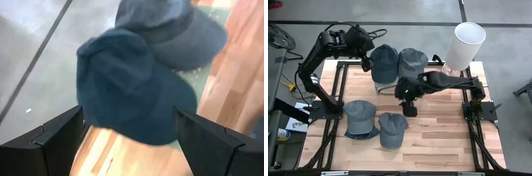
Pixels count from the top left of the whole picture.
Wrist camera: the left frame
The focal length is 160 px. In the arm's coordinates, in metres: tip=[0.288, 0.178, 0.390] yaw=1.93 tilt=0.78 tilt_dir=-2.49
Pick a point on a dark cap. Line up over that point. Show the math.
Dark cap: pixel (128, 87)
Going straight down, the gripper lands at: (151, 139)
Gap right in the picture: about -0.023 m
Gap up in the picture: about 0.072 m
Picture right, in the arm's axes = (cos(yaw), sin(yaw)) = (cos(1.93), sin(1.93)) = (-0.352, 0.936)
Picture up, in the arm's axes = (-sin(yaw), cos(yaw)) = (-0.936, -0.352)
Move = gap right * picture right + gap up * picture up = -0.023 * (-0.352, 0.936) + 0.072 * (-0.936, -0.352) = (-0.059, -0.047) m
Goal = tip + move = (0.288, 0.178) + (-0.059, -0.047) = (0.229, 0.131) m
Distance to move = sqrt((-0.059)^2 + (-0.047)^2) = 0.075 m
Lined up already (within 0.02 m)? 0.075 >= 0.02, so no
